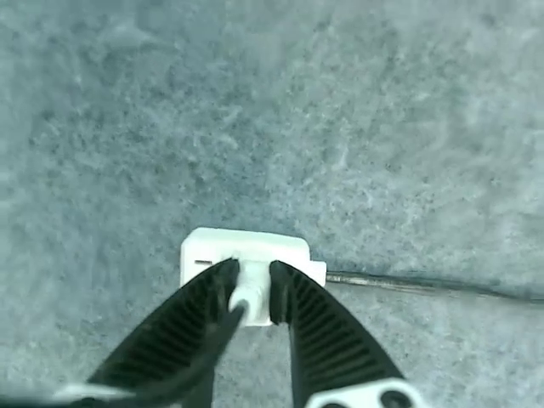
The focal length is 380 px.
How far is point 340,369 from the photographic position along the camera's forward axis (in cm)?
8.5

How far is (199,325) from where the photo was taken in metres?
0.096

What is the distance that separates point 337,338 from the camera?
9.3 centimetres

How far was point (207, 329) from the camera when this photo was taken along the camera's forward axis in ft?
0.317

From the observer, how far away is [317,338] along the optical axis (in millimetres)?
94

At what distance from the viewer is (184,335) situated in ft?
0.298
